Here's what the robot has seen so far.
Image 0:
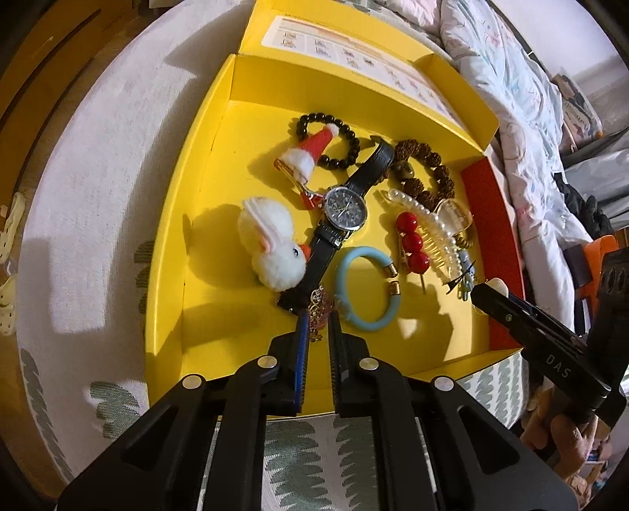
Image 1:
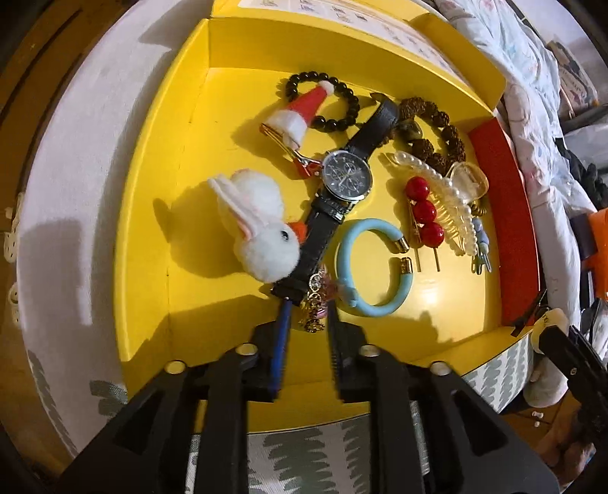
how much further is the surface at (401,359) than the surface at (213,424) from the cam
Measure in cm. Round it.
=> 11 cm
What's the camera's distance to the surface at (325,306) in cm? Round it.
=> 13 cm
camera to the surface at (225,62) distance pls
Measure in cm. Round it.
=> 15 cm
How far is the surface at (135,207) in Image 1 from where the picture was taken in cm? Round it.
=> 8 cm
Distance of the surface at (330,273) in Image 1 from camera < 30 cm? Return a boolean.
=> true
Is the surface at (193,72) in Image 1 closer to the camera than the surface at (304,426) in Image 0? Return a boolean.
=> true
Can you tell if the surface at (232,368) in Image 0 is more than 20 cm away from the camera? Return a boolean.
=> false
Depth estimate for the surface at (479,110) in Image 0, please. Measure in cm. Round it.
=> 25 cm
